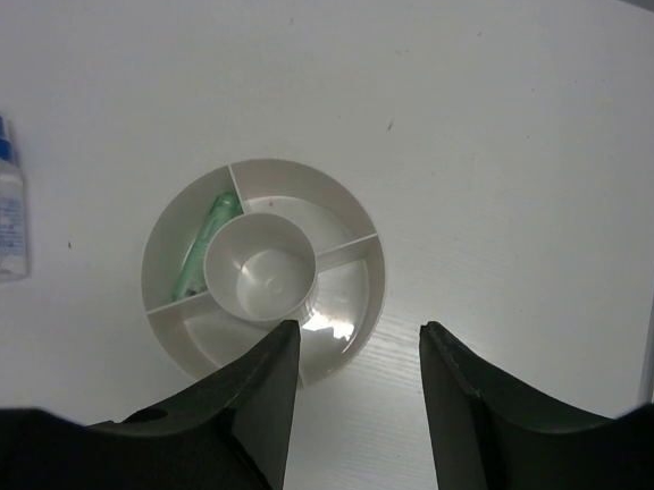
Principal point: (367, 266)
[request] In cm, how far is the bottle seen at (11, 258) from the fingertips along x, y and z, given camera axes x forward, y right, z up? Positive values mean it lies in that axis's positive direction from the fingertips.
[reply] (18.3, -26.4, 2.8)
